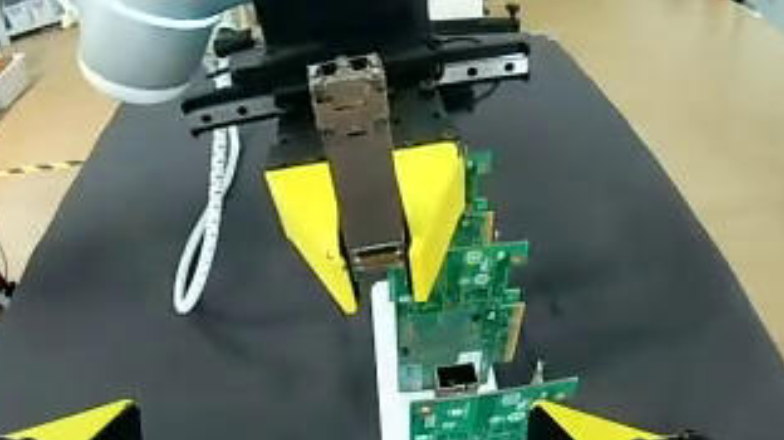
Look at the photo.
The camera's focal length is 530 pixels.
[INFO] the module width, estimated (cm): 1.2
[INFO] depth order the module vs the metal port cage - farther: metal port cage
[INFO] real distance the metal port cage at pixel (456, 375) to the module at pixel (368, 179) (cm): 10.2
